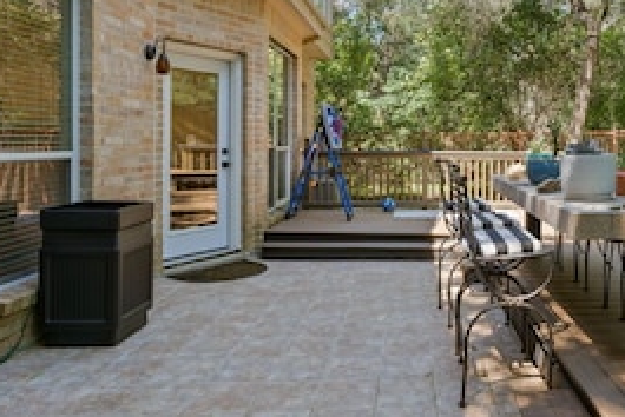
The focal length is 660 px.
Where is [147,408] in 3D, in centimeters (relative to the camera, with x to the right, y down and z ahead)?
(-76, 97, 364)

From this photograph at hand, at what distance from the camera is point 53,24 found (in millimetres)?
5013

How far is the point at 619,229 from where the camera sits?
309 cm

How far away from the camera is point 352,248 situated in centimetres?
749

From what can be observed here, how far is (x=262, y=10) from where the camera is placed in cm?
744

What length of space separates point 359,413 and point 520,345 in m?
1.31

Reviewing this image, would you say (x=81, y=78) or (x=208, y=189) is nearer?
(x=81, y=78)

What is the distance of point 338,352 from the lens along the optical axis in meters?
4.29

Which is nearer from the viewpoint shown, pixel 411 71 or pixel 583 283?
pixel 583 283

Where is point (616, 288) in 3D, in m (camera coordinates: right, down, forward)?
(2.44, 0.66, 5.01)

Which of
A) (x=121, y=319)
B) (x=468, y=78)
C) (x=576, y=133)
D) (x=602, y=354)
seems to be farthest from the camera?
(x=468, y=78)

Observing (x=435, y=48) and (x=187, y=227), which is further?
(x=435, y=48)

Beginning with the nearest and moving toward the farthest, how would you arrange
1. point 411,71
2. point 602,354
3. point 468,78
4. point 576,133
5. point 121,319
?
point 602,354 < point 121,319 < point 576,133 < point 468,78 < point 411,71

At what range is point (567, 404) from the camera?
3.14m

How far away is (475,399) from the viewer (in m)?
3.40

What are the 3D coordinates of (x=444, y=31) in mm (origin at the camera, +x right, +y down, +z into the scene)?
(3182, -4260, 15332)

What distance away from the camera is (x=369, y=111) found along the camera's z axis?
60.1ft

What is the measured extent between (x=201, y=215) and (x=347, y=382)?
3.68m

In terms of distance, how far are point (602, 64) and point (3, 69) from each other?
13.5m

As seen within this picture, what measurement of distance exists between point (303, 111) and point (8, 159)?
261 inches

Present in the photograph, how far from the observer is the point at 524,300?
352 centimetres

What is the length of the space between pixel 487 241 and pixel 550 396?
0.93m

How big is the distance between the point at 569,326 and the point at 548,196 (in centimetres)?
85
